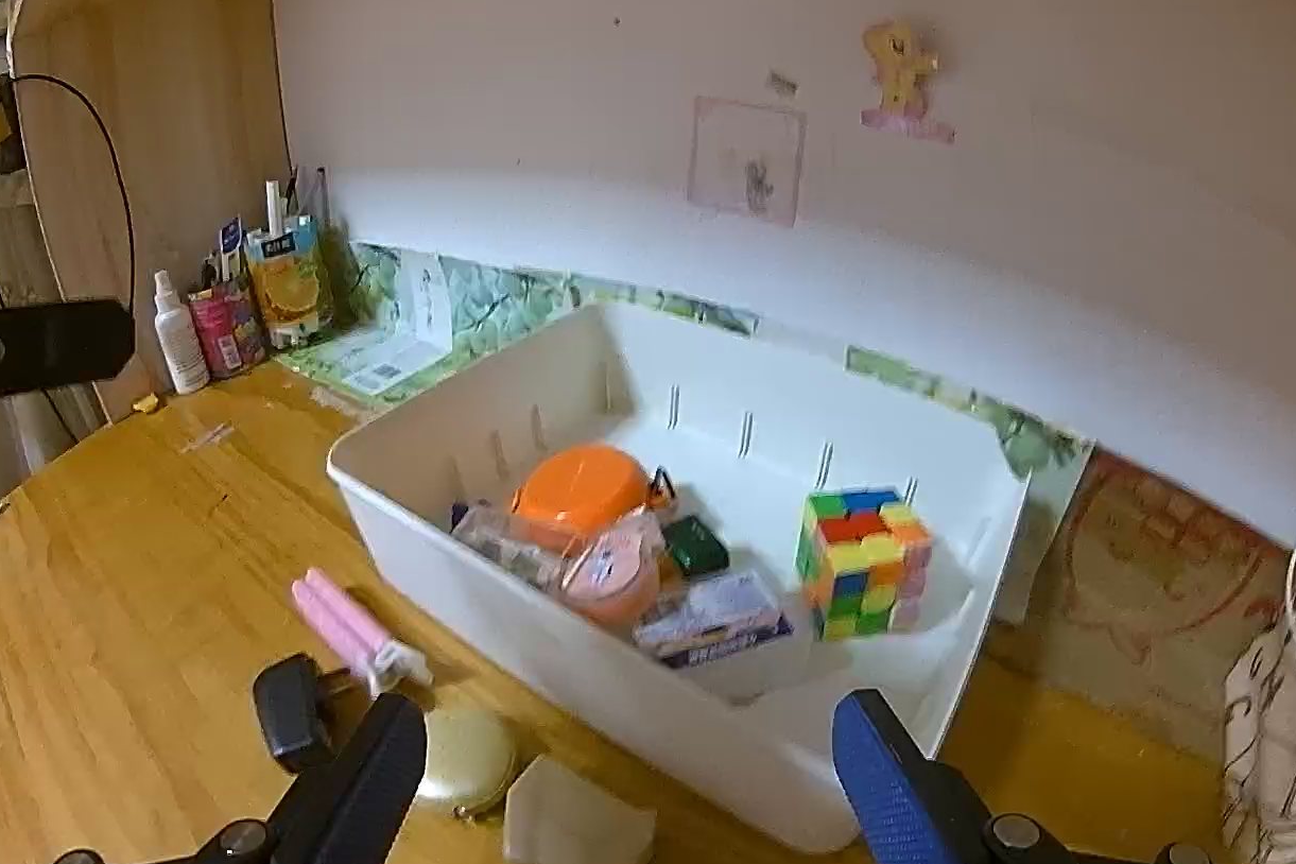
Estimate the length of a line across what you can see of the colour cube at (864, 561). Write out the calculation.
Physical size ≈ 7.5 cm
Endpoints: (858, 489), (871, 634)
Size in the image = √((871 - 858)² + (634 - 489)²) = 146 px
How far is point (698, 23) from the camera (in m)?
0.294
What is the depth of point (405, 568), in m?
0.320
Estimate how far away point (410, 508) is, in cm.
37.4
